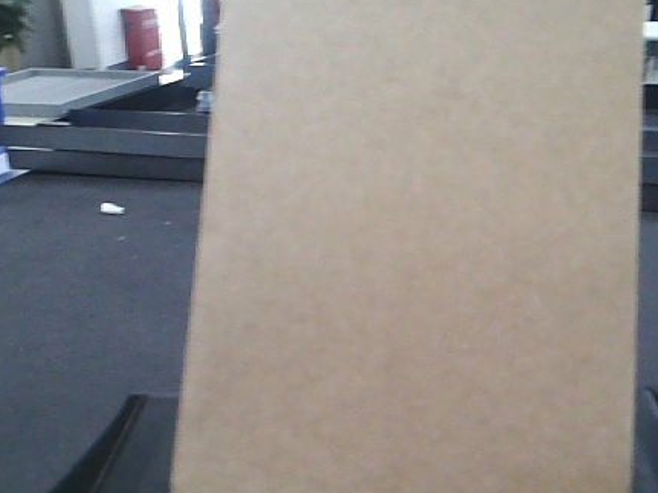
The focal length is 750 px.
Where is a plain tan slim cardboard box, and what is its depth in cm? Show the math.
Pixel: (411, 275)
Edges: (198, 253), (637, 265)
Span in pixels = √((637 - 198)² + (265 - 253)²) = 439 px
Actual span ≈ 5.2 cm
Depth = focal length × actual span / span in pixels = 750 × 5.2 / 439 = 8.9 cm
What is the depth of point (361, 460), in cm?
8.7
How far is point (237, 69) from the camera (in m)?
0.094
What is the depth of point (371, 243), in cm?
9.0
